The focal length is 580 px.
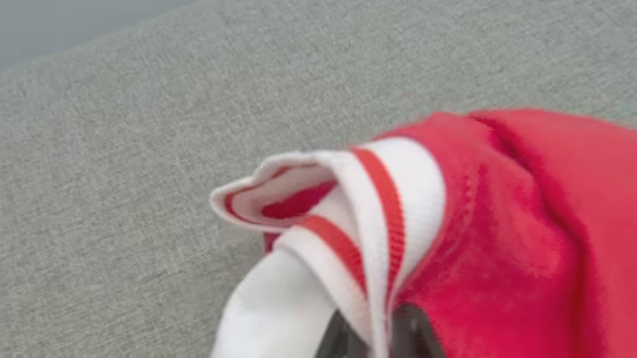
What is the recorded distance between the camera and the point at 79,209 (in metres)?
0.212

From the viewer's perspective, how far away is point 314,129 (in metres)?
0.222

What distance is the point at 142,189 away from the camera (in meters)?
0.214

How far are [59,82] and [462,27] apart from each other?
0.169m

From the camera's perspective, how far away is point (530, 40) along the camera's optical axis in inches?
9.42

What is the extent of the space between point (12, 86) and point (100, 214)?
90 mm

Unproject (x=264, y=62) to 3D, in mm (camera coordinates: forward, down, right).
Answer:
(251, -47, -21)

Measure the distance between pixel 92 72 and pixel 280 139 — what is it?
94 mm

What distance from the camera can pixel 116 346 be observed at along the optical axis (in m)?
0.176

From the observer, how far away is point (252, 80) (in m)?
0.244

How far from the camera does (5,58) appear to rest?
539mm

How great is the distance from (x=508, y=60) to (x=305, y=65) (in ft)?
0.267

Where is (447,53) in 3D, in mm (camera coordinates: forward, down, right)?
(240, -51, 53)

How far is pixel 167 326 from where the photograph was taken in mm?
178

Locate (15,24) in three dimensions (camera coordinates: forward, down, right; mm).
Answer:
(523, -123, -242)

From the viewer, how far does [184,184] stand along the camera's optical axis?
212 millimetres

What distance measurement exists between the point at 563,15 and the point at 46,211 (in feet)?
0.710

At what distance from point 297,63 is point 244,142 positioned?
46 mm
